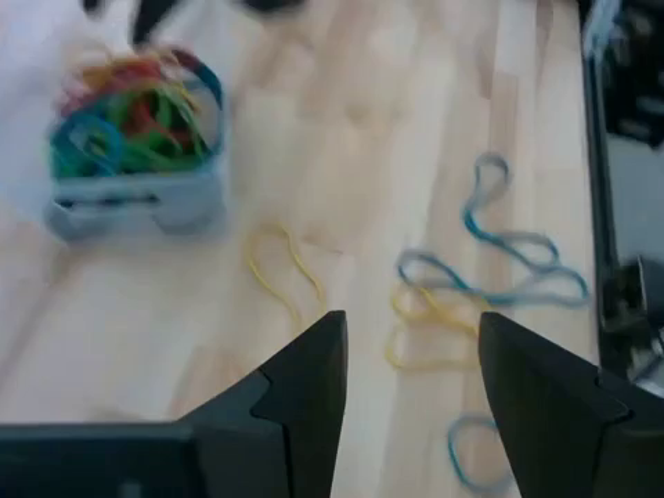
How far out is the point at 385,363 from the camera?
29.4cm

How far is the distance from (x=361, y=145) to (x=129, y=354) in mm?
237

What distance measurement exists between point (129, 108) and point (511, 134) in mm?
315

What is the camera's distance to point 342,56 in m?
0.442

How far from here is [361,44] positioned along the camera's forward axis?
452mm

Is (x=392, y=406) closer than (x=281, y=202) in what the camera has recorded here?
Yes

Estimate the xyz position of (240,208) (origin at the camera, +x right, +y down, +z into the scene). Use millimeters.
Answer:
(-69, -31, 350)

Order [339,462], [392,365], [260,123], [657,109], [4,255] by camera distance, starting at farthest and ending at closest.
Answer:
[657,109], [260,123], [4,255], [392,365], [339,462]

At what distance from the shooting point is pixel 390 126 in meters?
0.399

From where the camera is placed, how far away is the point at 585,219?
0.359 m

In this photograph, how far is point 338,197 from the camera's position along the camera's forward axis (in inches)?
14.11

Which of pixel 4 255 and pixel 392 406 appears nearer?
pixel 392 406

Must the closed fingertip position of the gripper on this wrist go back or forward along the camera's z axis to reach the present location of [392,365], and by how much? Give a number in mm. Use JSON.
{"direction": "forward", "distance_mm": 185}

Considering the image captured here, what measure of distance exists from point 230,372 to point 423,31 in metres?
0.393

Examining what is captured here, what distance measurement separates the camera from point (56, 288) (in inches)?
12.25

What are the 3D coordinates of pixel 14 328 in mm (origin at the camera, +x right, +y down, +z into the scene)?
(-197, 50, 297)

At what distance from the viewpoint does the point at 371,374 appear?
29.0 centimetres

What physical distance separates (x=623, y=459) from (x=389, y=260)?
0.924 feet

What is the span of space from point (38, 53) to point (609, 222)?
518 mm

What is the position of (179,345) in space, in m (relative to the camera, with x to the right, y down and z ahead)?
(-0.097, 0.061, 0.295)

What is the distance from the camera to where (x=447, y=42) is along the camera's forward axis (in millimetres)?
462

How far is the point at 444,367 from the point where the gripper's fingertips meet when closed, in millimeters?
203

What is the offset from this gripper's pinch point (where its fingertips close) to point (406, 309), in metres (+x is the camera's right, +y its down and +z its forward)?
(0.032, 0.022, 0.206)

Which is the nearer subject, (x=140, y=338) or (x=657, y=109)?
(x=140, y=338)

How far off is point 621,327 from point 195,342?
28.2 centimetres

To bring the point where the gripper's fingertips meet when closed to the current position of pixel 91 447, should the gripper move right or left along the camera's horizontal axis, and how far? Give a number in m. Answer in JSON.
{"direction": "left", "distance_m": 0.039}

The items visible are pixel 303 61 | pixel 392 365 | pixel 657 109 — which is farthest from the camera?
pixel 657 109
